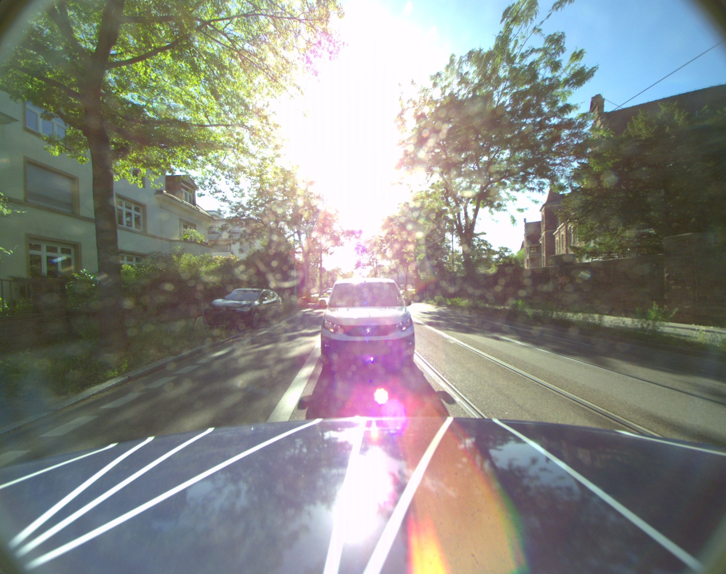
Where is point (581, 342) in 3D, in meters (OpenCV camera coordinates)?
(6.24, 1.50, 7.32)

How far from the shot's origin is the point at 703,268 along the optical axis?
754 cm

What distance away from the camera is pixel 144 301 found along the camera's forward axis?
10.1m

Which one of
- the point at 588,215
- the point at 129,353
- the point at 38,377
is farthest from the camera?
the point at 588,215

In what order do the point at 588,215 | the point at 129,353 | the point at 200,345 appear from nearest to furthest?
the point at 129,353, the point at 200,345, the point at 588,215

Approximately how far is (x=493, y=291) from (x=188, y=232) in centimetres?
2453

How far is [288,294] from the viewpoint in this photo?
109 feet

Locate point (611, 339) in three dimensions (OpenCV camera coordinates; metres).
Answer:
(6.76, 1.35, 6.99)

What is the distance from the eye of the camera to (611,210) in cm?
1323

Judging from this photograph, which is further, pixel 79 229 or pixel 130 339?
pixel 79 229

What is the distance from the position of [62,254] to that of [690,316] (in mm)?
24760

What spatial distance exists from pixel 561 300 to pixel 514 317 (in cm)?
363

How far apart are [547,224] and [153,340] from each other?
2686 inches

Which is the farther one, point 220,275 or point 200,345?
point 220,275

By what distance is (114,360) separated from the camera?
5.22 metres

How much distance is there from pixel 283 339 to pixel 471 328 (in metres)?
7.04

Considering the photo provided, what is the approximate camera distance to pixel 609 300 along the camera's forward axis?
1030cm

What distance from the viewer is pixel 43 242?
11.0m

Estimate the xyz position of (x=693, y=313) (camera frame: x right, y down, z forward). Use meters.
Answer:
(9.97, 0.70, 7.72)

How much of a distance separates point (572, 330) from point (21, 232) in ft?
68.7

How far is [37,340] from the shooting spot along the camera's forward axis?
21.8 feet

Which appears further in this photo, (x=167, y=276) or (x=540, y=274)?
(x=540, y=274)

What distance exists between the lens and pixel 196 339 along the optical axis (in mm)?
7164
